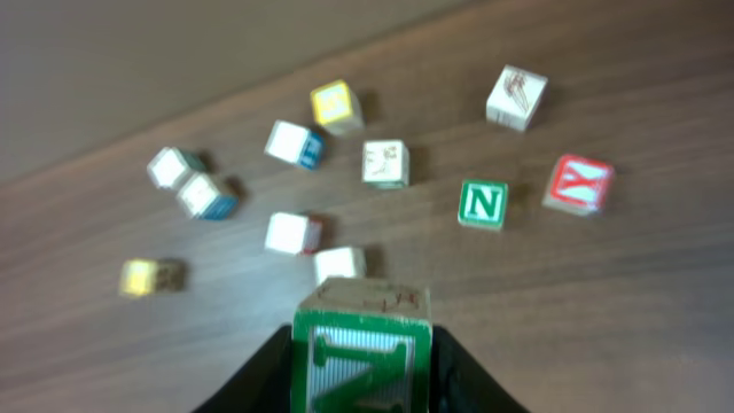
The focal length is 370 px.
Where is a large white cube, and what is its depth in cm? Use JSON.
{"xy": [294, 230], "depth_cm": 29.8}
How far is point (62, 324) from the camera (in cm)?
41.0
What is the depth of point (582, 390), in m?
0.245
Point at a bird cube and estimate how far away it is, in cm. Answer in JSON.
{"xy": [362, 330], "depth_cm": 7.9}
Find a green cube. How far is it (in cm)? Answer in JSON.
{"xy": [483, 204], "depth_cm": 25.5}
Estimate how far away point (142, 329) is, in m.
0.372
